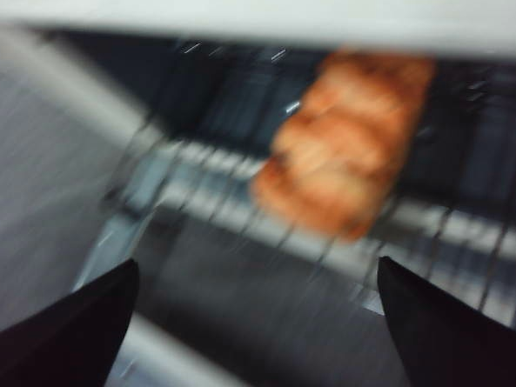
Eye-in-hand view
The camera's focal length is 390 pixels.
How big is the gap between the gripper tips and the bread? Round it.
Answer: Roughly 0.07 meters.
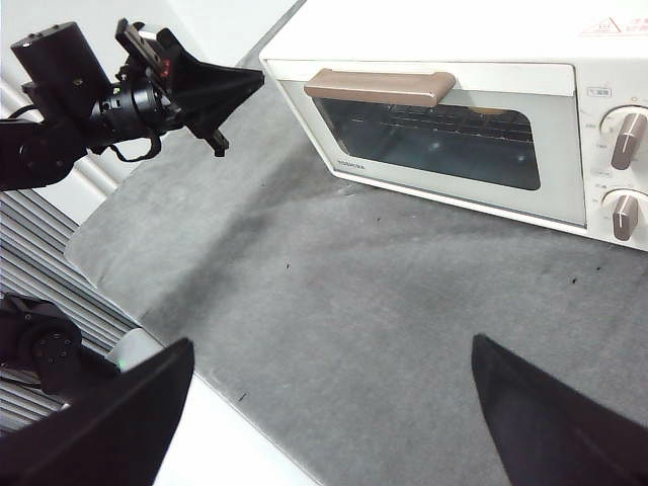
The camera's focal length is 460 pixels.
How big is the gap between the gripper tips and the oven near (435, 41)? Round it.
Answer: Roughly 0.28 meters.
